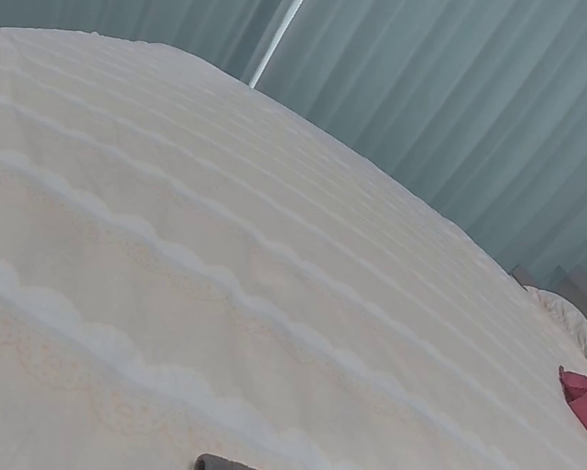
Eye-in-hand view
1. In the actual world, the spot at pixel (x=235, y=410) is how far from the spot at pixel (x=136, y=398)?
39 mm
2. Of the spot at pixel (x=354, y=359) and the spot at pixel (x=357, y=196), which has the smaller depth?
the spot at pixel (x=354, y=359)
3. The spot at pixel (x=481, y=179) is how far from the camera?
1468 mm
